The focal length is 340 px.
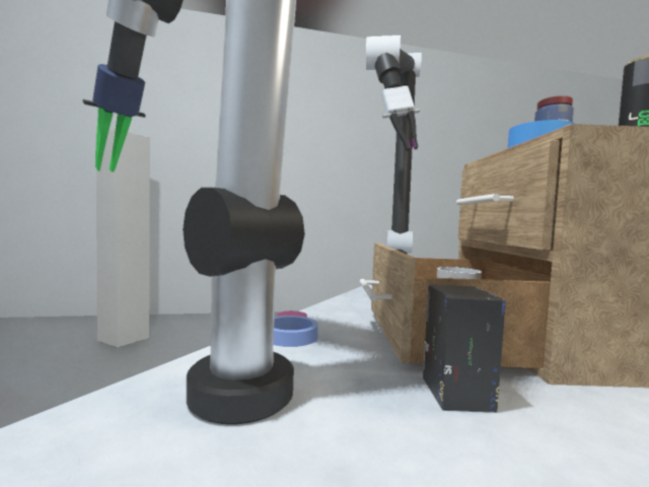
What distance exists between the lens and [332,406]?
0.38 meters

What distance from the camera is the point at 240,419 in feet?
1.10

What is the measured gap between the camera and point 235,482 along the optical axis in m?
0.26

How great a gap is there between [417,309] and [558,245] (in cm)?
19.7

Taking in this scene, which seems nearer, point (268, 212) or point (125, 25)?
point (268, 212)

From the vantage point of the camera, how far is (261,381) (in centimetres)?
35.4

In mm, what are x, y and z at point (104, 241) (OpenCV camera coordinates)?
(-1385, -10, 2175)

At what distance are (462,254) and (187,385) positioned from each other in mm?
600

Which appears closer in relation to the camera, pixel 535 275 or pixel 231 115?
pixel 231 115

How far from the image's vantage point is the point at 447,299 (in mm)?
373

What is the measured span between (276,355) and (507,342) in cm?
31.1

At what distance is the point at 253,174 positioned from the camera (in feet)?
1.12

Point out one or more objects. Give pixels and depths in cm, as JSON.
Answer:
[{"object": "box", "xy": [463, 347], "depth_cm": 37.2}]

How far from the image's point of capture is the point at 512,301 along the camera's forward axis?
46.4 centimetres

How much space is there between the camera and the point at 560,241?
438mm

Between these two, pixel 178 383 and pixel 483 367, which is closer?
pixel 483 367

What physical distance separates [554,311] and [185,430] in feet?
1.49

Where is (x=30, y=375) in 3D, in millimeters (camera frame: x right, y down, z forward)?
(-1495, 674, 1757)
